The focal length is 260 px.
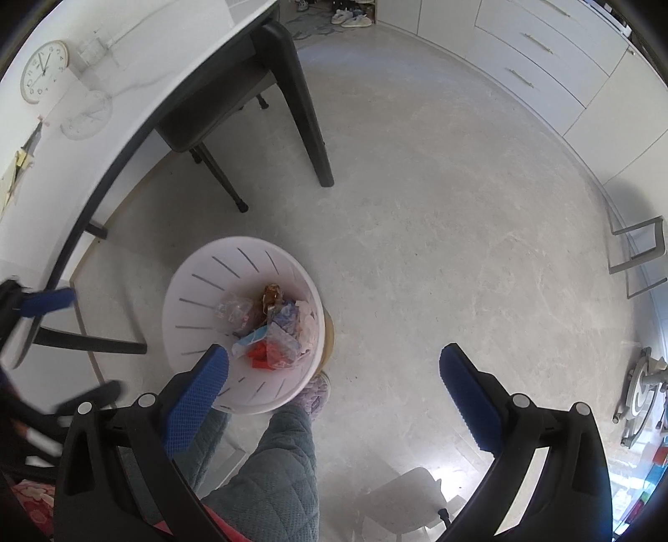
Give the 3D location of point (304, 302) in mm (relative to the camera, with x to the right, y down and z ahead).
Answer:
(-58, 55, 514)

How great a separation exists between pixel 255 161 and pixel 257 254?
0.80m

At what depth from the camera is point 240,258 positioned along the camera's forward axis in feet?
1.34

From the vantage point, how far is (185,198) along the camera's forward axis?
3.302 feet

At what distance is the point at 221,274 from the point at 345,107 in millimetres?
1048

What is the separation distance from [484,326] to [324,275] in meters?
0.61

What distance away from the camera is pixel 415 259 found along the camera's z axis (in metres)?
0.87

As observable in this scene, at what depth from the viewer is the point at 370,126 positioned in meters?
1.01

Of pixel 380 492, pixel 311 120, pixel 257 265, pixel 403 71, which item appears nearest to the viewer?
pixel 257 265

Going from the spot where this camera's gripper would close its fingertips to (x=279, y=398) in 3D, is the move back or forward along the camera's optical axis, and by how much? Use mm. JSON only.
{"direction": "forward", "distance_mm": 185}

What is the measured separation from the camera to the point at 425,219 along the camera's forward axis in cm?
89.6

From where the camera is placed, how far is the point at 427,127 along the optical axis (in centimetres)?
99.4

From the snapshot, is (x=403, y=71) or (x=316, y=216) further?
(x=403, y=71)

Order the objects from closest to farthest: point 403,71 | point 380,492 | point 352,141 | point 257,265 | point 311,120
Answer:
point 257,265 < point 311,120 < point 380,492 < point 352,141 < point 403,71

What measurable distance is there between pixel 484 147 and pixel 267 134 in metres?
1.02

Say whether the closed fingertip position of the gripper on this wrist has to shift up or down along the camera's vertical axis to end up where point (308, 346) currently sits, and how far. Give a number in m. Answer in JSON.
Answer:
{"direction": "down", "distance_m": 0.113}

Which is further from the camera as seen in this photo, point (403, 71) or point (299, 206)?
point (403, 71)

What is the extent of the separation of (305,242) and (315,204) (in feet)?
0.52

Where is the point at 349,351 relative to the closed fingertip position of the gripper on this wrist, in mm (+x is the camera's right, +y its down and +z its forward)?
(51, 217, 691)

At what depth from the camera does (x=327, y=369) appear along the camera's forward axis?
0.81 meters

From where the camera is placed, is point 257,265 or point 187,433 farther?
point 257,265

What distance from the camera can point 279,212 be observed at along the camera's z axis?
943 millimetres

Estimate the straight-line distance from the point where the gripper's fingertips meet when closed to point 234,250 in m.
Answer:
0.31

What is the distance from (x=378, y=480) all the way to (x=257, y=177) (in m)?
1.29

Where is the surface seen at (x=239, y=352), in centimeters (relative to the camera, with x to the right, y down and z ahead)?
(-19.0, 15.8, 48.3)

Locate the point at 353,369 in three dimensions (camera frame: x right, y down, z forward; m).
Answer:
(0.067, 0.312, 0.807)

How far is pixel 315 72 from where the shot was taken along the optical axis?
3.750 feet
